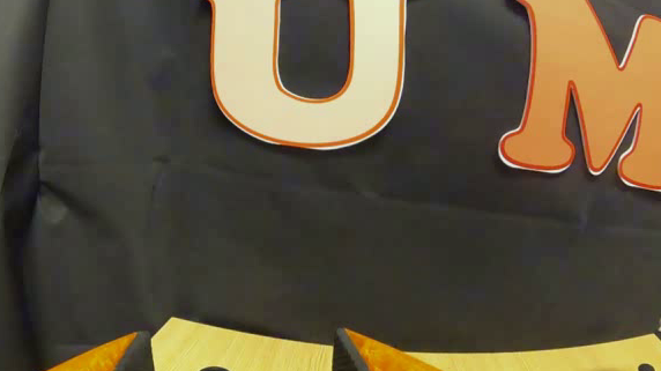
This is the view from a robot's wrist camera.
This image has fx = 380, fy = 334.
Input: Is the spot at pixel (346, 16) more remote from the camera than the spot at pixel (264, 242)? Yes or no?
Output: no
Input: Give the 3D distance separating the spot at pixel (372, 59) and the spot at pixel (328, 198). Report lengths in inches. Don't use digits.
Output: nine inches
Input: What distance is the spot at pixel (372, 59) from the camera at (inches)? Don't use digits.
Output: nineteen inches
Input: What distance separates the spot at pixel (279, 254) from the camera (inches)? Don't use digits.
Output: twenty-three inches
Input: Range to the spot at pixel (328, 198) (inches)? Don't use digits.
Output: twenty-two inches
